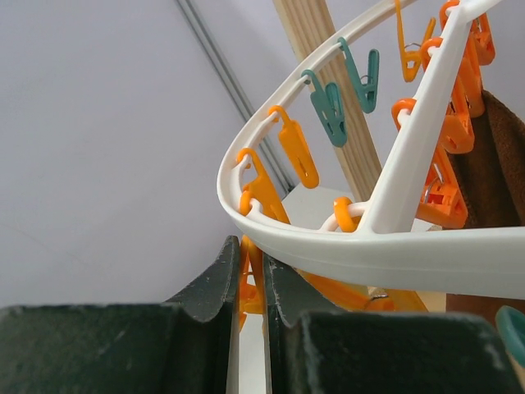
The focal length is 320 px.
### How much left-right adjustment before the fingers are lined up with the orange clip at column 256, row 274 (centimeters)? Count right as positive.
0.1

